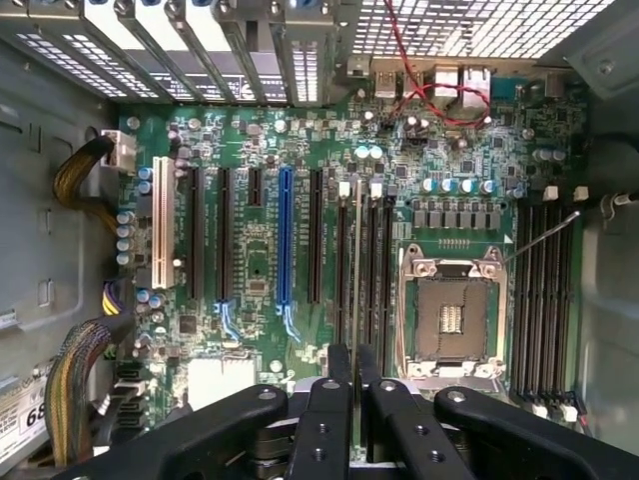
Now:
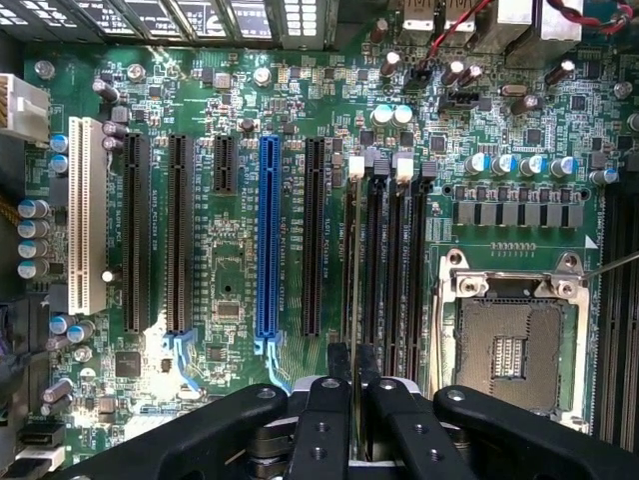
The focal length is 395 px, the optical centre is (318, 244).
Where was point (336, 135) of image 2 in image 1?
[331, 166]
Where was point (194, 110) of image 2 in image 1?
[233, 149]
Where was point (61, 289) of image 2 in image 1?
[143, 272]
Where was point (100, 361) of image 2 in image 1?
[169, 322]
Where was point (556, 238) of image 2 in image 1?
[484, 236]
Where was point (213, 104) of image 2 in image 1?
[246, 145]
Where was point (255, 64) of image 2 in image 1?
[275, 117]
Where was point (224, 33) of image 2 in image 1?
[253, 96]
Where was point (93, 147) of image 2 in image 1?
[168, 176]
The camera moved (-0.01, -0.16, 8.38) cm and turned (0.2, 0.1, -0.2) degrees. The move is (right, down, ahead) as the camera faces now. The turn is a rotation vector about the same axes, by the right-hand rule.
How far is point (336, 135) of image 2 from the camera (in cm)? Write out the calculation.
Same point in image 1: (331, 166)
Lens distortion: small
Corrected for the turn = (331, 166) rotated by (-0.2, -0.1, 0.2) degrees = (331, 167)
Parallax in y = 167 - 135 = 32 px
Pixels from centre = 167 - 244 = -77 px
Depth = (focal length * move down - pixels from centre * move ahead) / parallax = (395 * (-0.16) - (-77) * 8.38) / 32 = (-63.2 - (-645.26)) / 32 = 582.06 / 32 = 18.2 cm
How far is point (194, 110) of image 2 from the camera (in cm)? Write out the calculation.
Same point in image 1: (233, 149)
Lens distortion: small
Corrected for the turn = (233, 149) rotated by (-0.2, -0.1, 0.2) degrees = (233, 150)
Parallax in y = 150 - 110 = 40 px
Pixels from centre = 150 - 244 = -94 px
Depth = (focal length * move down - pixels from centre * move ahead) / parallax = (395 * (-0.16) - (-94) * 8.38) / 40 = (-63.2 - (-787.72)) / 40 = 724.52 / 40 = 18.1 cm
